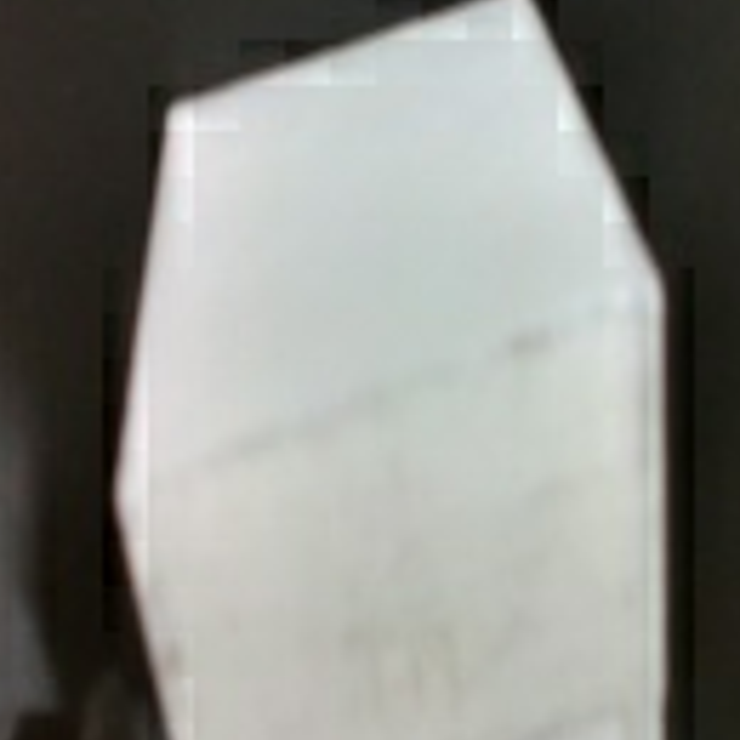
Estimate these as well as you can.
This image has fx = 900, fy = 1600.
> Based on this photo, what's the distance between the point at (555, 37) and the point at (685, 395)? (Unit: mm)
Best guess: 26 mm.
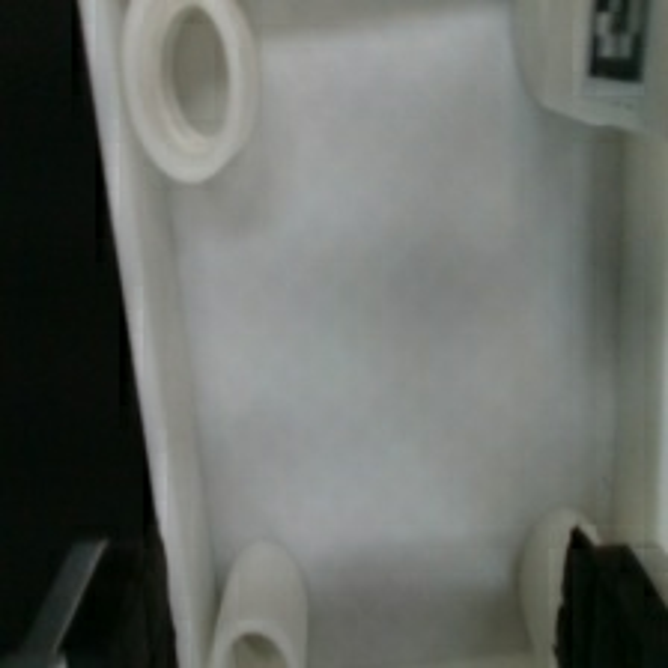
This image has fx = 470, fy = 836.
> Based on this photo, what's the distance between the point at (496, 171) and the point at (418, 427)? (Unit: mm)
Best guess: 56 mm.
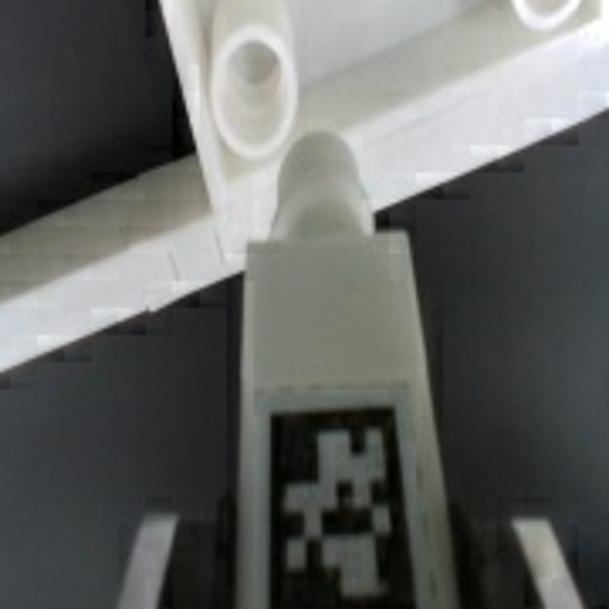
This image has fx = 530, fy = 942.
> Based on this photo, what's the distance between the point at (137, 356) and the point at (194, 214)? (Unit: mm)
Best guess: 85 mm.
